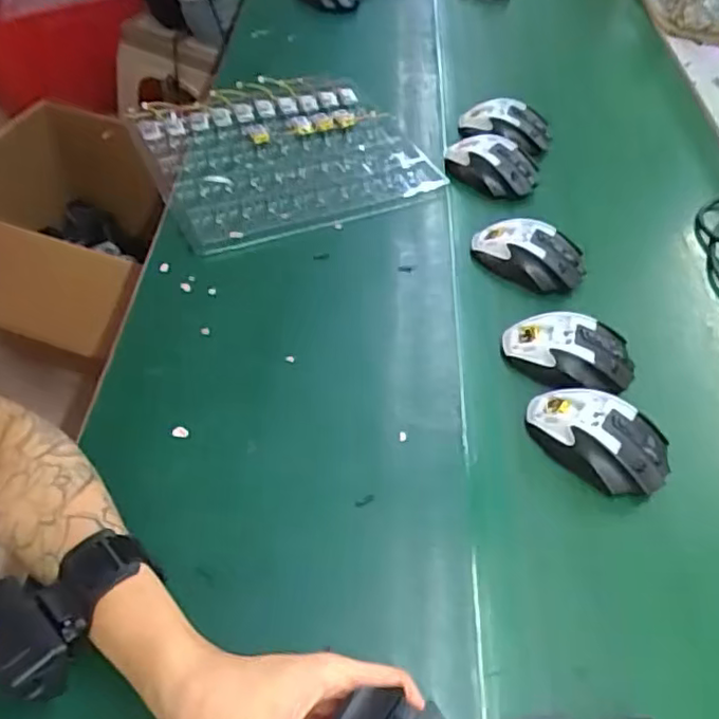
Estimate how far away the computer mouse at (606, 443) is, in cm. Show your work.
Edges: (535, 396), (665, 482)
Real size ≈ 12.8 cm
Apparent size = √((665 − 535)² + (482 − 396)²) = 156 px
Focal length ≈ 660 px
Depth = focal length × real size / apparent size = 660 × 12.8 / 156 = 54.2 cm
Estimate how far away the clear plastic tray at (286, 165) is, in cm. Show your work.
Edges: (168, 209), (421, 149)
Real size ≈ 30.1 cm
Apparent size = √((421 − 168)² + (209 − 149)²) = 260 px
Depth = focal length × real size / apparent size = 660 × 30.1 / 260 = 76.4 cm
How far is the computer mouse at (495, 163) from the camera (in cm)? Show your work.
Edges: (448, 146), (534, 189)
Real size ≈ 11.6 cm
Apparent size = √((534 − 448)² + (189 − 146)²) = 96 px
Depth = focal length × real size / apparent size = 660 × 11.6 / 96 = 79.8 cm
